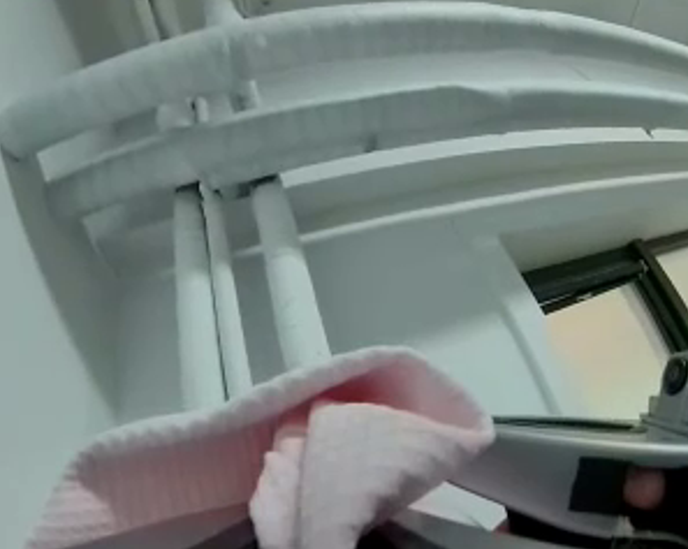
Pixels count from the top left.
Along the camera's viewing axis, the point at (559, 462) is 9.7 cm out.
In this image, the depth of the point at (596, 281) is roughly 132.9 cm.
A straight line from the point at (596, 281) to the point at (10, 218) would be 188.9 cm long.
The range from the camera to the point at (272, 140) is 76.1 cm.
Comparing the point at (522, 251) and the point at (10, 218), the smaller distance from the camera belongs to the point at (10, 218).
In this image, the depth of the point at (218, 228) is roughly 75.9 cm.
The point at (621, 276) and the point at (272, 140) sit about 153.4 cm from each other.
Straight-line distance, the point at (559, 462) to the point at (218, 228): 76.9 cm.
